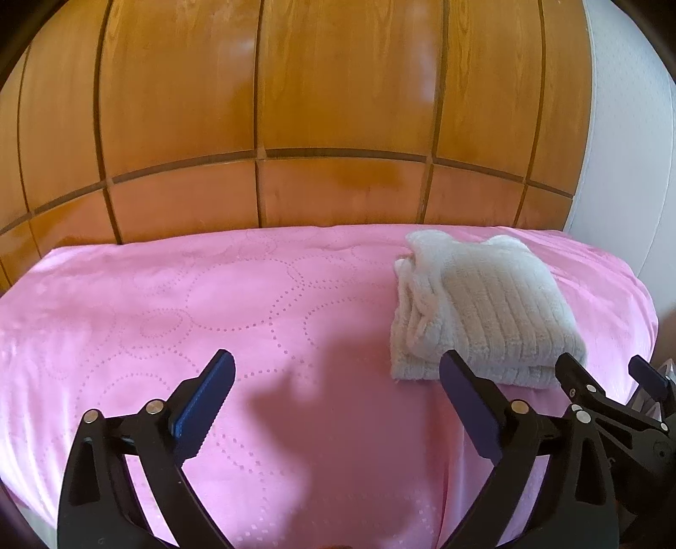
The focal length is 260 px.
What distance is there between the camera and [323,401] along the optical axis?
8.23 inches

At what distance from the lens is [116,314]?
11.00 inches

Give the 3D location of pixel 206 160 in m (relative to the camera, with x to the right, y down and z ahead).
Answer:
(-0.259, -0.236, 0.426)

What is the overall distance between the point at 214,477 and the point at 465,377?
19.5 cm

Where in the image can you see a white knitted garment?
[490, 308]

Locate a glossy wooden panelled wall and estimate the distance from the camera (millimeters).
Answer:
[296, 127], 429 millimeters

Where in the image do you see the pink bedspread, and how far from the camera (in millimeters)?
[211, 304], 309 millimeters

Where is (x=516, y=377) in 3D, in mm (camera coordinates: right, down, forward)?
(172, 93, 193)

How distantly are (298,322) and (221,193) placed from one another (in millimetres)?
345

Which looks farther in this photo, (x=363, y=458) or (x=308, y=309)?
(x=308, y=309)

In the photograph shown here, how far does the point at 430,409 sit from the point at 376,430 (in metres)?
0.054

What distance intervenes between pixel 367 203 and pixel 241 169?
0.277 metres

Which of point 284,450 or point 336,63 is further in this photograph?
point 336,63

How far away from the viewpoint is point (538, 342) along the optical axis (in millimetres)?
174

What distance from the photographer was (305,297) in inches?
12.82

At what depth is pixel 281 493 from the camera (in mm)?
140

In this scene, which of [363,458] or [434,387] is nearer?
[363,458]

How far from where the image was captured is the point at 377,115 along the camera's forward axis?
44.0 cm

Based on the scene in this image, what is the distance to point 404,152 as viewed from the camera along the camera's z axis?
496 mm

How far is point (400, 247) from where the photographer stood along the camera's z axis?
0.477 meters
